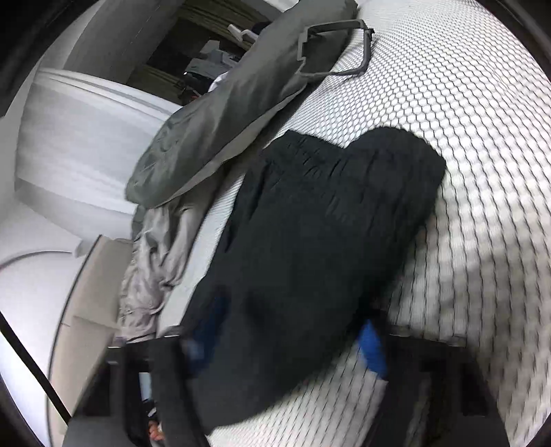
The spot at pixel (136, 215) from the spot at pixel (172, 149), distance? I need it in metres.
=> 0.814 metres
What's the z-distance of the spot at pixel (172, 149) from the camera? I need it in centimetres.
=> 43.3 centimetres
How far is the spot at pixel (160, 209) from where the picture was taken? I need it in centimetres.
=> 62.8 centimetres
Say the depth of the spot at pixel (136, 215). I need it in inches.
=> 39.4 inches
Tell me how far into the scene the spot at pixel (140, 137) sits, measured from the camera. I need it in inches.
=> 54.0 inches
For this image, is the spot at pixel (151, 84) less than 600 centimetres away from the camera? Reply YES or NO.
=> YES
